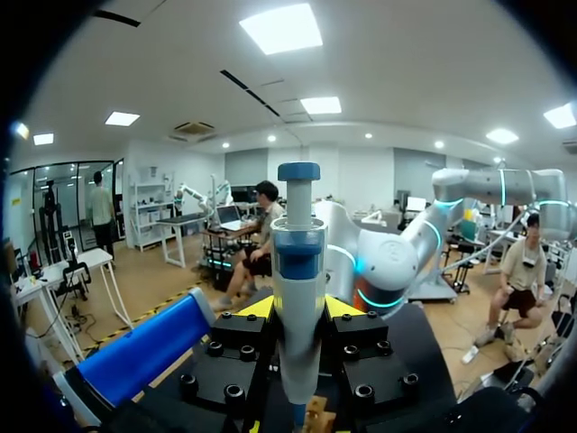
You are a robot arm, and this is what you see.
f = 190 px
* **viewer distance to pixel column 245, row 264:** 68.3 in
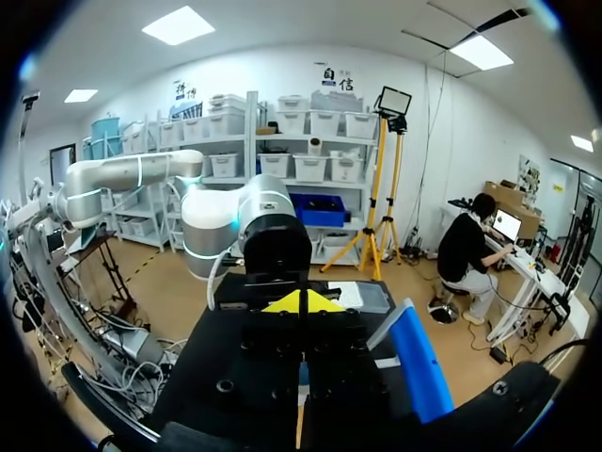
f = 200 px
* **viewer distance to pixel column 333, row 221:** 73.4 in
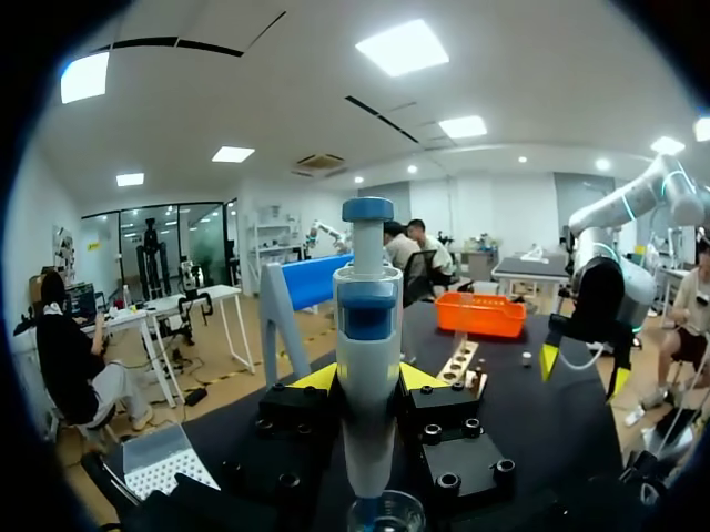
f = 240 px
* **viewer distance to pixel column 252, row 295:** 185.9 in
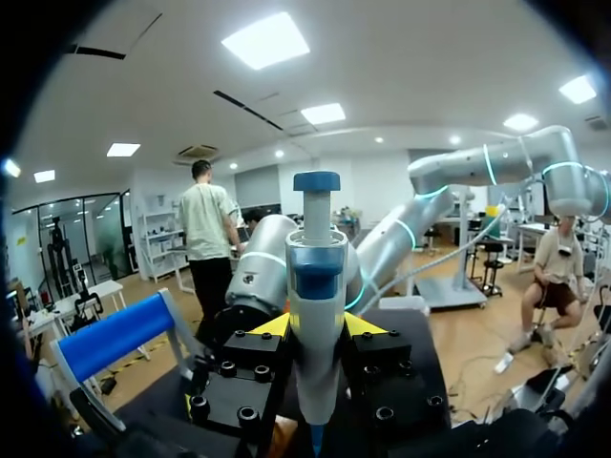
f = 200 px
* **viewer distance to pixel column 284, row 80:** 68.8 in
